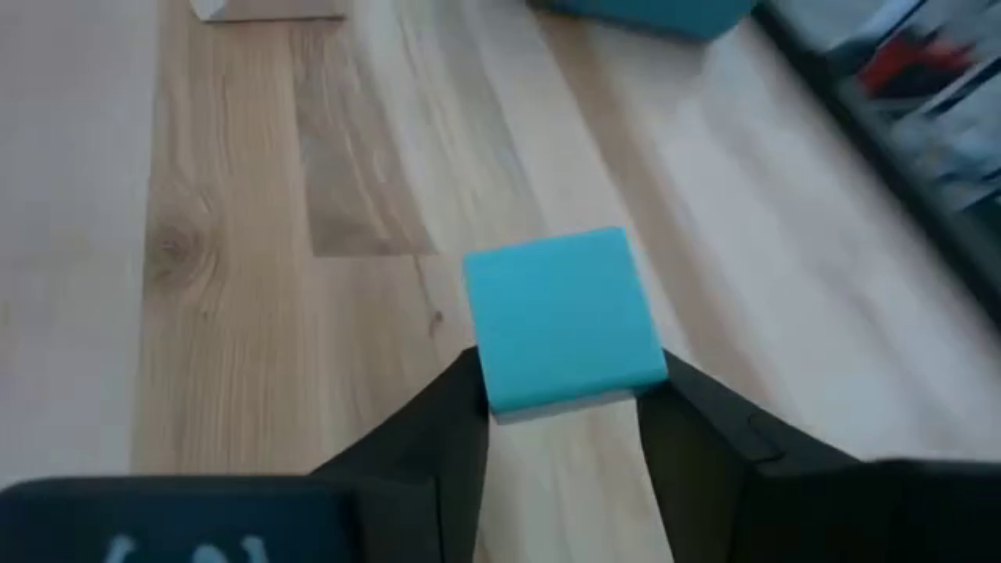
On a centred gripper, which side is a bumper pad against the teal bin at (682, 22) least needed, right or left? left
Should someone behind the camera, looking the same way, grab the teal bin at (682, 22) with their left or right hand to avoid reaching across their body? right
